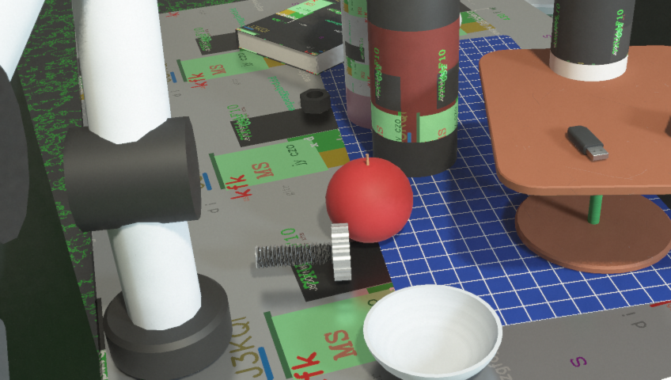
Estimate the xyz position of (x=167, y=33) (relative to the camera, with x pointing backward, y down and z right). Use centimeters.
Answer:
(-123.1, -23.1, -24.9)

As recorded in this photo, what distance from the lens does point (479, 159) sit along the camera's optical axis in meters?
0.862

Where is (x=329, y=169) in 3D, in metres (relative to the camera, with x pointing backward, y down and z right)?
(-0.864, -0.021, -0.006)

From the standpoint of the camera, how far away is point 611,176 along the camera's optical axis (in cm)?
59.0

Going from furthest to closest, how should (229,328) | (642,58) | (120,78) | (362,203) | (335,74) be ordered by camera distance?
(335,74), (642,58), (362,203), (229,328), (120,78)

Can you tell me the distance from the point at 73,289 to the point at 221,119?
607mm

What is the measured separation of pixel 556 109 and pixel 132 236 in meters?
0.353

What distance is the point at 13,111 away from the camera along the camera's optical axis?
33.5 centimetres

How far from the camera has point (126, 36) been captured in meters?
0.538

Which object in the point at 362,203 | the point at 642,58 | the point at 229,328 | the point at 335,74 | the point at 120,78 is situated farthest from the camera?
the point at 335,74

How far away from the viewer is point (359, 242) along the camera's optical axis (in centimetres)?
75.0

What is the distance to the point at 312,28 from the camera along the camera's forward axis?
3.724ft

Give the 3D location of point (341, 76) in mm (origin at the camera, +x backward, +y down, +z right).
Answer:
(-1061, -145, 8)

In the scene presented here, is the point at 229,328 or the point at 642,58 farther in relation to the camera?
the point at 642,58

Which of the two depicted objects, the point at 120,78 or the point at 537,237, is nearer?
the point at 120,78

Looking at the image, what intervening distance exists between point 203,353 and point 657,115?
1.311 feet

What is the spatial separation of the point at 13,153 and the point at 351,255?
1.429 ft

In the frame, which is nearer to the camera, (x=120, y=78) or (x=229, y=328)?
(x=120, y=78)

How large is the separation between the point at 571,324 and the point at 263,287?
25.2 centimetres

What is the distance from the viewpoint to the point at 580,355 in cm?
61.2

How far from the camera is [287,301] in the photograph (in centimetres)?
68.6

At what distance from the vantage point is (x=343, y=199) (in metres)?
0.712

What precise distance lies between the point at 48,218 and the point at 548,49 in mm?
850
